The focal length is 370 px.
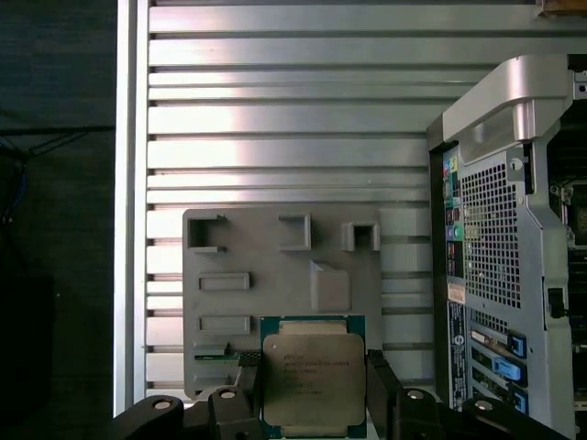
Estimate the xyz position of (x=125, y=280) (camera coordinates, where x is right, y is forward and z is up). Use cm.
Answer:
(-18.7, 40.7, -6.3)

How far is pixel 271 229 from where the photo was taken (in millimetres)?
404

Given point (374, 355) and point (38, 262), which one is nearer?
point (374, 355)

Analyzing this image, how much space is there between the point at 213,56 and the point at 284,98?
0.097 metres

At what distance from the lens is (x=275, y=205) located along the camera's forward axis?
411mm

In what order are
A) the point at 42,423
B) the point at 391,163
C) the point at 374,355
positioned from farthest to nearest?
the point at 42,423
the point at 391,163
the point at 374,355

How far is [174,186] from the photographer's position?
41.4 cm

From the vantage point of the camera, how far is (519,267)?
0.264 meters

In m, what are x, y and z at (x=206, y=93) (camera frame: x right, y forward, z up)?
(-0.098, 0.418, 0.150)

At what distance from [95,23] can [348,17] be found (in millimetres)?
1264

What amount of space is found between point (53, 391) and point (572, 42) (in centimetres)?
158.9

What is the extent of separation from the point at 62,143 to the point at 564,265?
131.0cm

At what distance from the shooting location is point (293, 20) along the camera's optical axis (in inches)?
16.57

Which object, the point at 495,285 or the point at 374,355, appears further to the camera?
the point at 495,285

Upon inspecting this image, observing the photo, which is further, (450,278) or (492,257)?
(450,278)

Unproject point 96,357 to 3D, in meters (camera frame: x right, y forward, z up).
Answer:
(-0.661, 1.223, -0.456)

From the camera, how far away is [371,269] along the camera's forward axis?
403 millimetres

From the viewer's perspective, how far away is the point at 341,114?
0.416m

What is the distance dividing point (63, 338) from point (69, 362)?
8.3 centimetres

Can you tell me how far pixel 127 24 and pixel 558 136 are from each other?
0.501m

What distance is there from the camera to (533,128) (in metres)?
0.246

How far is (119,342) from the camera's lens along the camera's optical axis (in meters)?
0.404

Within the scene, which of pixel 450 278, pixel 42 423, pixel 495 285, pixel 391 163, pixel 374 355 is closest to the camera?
pixel 374 355
